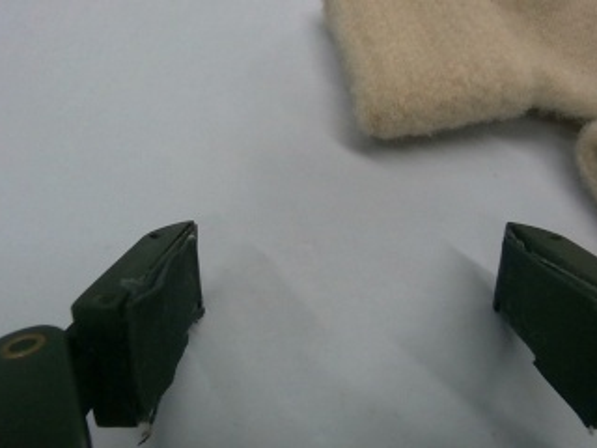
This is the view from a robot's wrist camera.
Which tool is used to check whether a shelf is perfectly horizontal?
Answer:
A spirit level
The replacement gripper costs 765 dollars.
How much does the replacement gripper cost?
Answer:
The replacement gripper costs 765 dollars.
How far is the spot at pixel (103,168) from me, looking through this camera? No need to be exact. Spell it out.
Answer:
five inches
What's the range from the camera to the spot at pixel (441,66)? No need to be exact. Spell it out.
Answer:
five inches
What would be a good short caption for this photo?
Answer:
Open gripper near a fuzzy beige fabric
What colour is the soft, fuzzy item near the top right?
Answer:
Beige or light tan
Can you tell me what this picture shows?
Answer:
Two dark gripper fingers reach over a pale, smooth surface, with a fuzzy beige fabric item lying at the top right.
